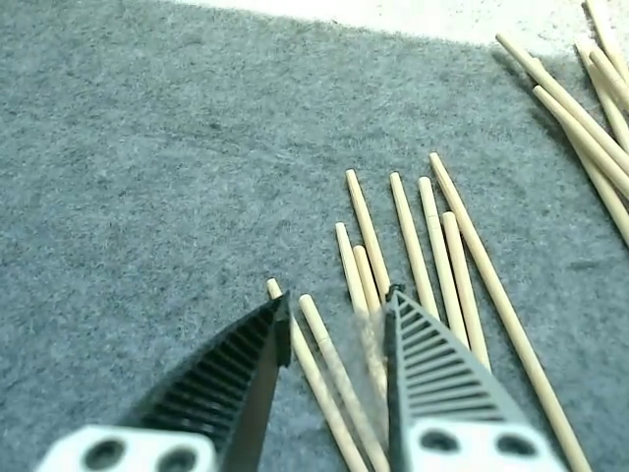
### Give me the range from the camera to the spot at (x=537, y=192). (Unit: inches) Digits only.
7.7

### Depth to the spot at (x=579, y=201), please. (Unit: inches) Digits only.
7.5

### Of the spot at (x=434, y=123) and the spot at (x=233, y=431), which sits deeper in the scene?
spot at (x=434, y=123)

